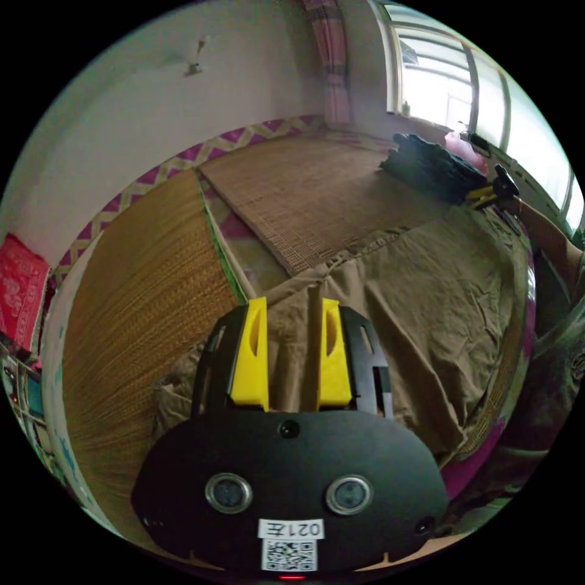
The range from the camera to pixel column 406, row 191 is 58.6 cm.
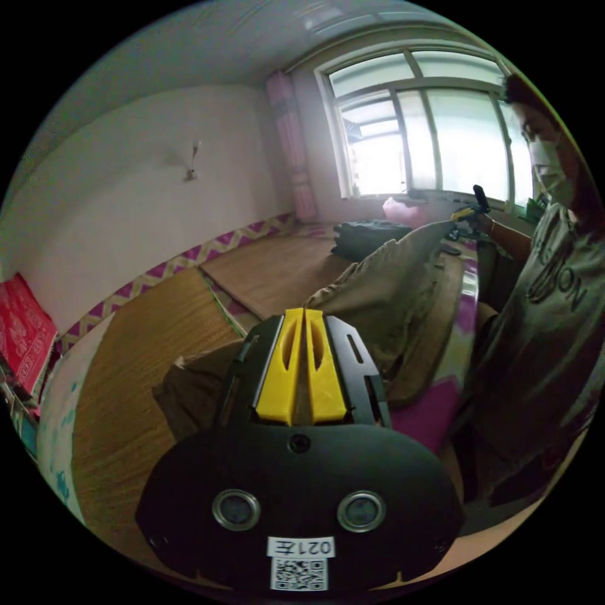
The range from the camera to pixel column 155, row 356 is 63.9 cm.
